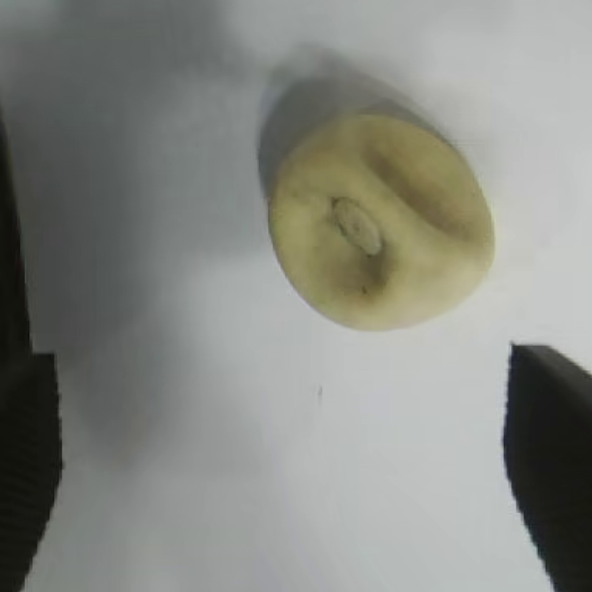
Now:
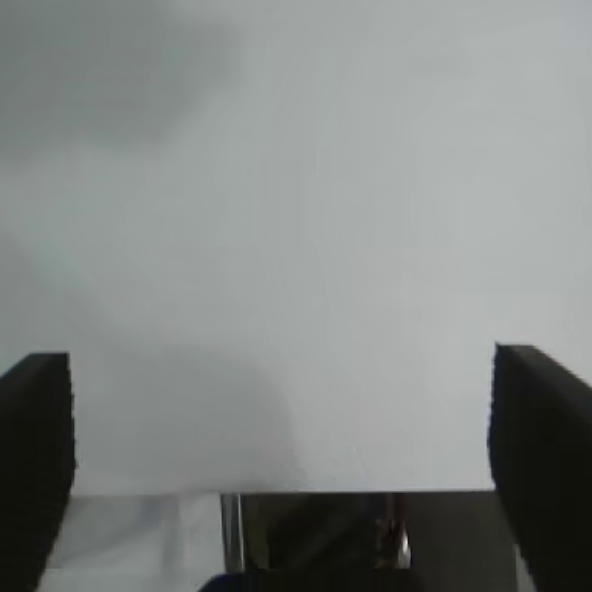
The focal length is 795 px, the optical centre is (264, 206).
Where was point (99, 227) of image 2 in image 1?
out of view
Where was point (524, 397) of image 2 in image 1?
on the gripper
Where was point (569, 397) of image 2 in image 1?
on the gripper
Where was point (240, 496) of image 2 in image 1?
out of view
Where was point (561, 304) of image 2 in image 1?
out of view
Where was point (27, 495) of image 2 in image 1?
on the gripper
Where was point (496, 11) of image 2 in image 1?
out of view
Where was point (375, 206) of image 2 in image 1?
out of view
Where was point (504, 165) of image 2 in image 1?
out of view
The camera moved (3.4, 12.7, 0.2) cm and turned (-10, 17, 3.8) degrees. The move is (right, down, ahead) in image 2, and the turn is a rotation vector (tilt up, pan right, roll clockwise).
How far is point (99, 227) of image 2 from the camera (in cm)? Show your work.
Match in image 1: out of view, so can't triangulate
Estimated depth ~ 30.8 cm
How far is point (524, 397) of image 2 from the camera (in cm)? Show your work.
Match in image 1: it moves with the camera, so can't triangulate
Estimated depth ~ 10.7 cm
